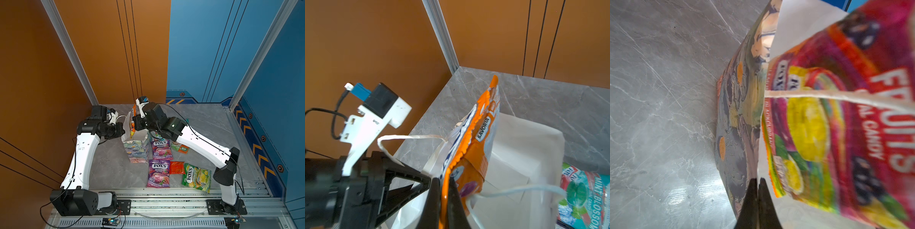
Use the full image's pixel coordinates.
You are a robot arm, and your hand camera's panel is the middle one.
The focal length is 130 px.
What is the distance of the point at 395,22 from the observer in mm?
420

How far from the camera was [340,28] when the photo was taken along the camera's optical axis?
1.027 ft

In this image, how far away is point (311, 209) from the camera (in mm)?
100

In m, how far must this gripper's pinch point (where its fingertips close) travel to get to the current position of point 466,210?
0.035

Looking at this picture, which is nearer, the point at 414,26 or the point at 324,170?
the point at 324,170

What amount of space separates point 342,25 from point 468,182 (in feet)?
1.574

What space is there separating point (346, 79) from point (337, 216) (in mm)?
395

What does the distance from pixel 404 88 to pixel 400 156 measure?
272 mm

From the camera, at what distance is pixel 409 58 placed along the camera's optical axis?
50.4 centimetres

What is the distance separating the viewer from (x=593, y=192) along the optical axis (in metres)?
0.306

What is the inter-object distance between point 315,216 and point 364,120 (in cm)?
8.8

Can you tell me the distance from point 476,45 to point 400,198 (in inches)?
22.62

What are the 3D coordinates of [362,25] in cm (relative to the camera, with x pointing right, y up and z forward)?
(-28.6, 25.3, 34.9)

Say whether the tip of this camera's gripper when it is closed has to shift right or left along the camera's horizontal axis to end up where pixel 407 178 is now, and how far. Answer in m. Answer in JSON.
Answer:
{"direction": "left", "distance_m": 0.053}

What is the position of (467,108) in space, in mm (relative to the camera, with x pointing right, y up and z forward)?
(41, 23, 557)

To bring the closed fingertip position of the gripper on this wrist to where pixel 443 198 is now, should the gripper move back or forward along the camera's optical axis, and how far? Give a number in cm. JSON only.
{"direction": "back", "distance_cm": 2.0}

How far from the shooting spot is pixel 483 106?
0.371ft

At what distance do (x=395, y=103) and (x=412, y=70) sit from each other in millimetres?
440

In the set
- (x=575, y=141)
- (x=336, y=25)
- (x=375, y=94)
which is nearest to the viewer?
(x=375, y=94)

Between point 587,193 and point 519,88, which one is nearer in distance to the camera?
point 587,193

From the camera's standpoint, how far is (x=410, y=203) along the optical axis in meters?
0.182

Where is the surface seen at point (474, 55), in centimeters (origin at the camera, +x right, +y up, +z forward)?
(7.5, 26.1, 61.2)

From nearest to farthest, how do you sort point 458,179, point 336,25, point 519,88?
point 458,179
point 336,25
point 519,88

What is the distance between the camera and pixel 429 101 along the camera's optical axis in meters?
0.671

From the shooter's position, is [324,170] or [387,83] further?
[387,83]

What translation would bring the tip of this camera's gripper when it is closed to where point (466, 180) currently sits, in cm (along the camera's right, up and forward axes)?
(1.9, 0.0, 0.8)

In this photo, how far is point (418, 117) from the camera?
639mm
